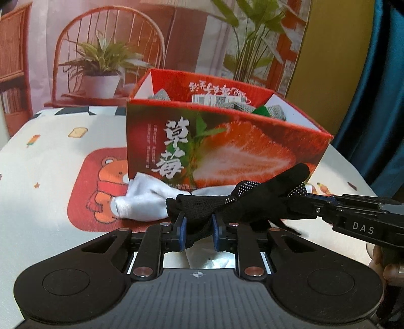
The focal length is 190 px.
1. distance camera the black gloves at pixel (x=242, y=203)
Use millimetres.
Roughly 154 mm.
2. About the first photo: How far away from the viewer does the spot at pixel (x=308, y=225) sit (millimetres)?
259 mm, roughly.
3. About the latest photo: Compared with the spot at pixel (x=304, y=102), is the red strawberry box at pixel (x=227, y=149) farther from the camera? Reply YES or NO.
NO
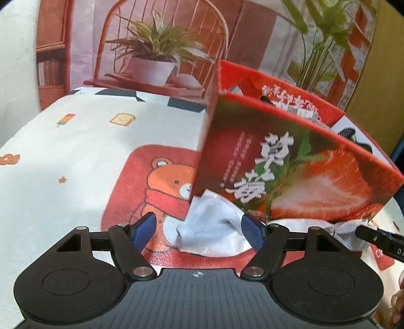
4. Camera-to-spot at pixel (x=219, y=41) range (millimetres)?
Depth: 472 mm.
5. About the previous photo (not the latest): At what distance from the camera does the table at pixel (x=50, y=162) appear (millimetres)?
I'd say 258 mm.
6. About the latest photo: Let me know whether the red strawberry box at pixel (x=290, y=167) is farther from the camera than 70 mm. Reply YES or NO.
YES
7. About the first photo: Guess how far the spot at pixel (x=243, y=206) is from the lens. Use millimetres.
Looks like 153 mm.
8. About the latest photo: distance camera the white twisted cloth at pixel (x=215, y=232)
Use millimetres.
Maybe 155 mm.
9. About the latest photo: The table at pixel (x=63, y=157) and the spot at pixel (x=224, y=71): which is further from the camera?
My answer is the spot at pixel (x=224, y=71).
